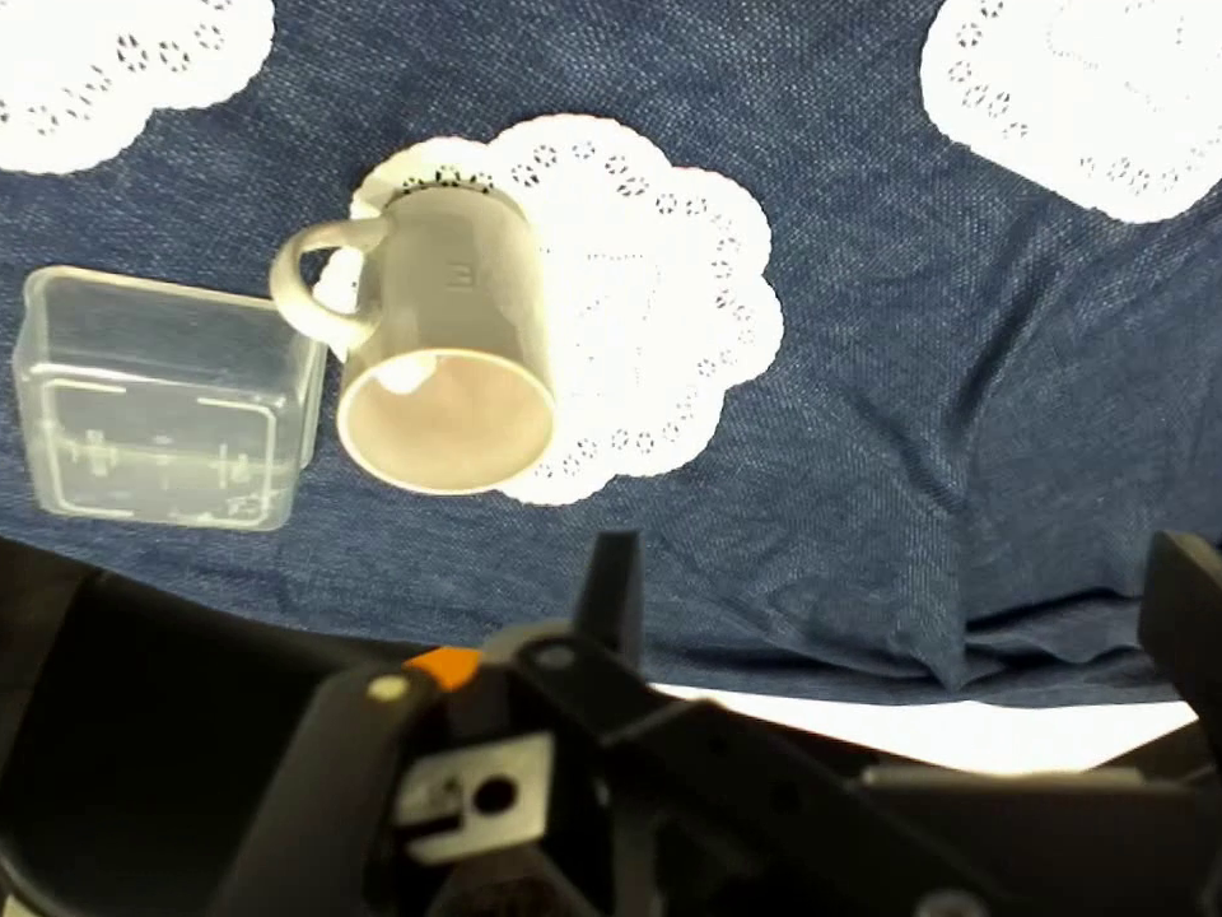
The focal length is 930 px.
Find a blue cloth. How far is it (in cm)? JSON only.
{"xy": [1059, 377], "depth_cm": 63.6}
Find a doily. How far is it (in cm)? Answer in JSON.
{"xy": [1105, 93], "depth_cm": 47.1}
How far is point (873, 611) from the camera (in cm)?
84.1
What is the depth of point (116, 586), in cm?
101.6
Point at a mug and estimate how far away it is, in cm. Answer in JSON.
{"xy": [437, 341], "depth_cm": 36.1}
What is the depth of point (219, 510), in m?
0.503
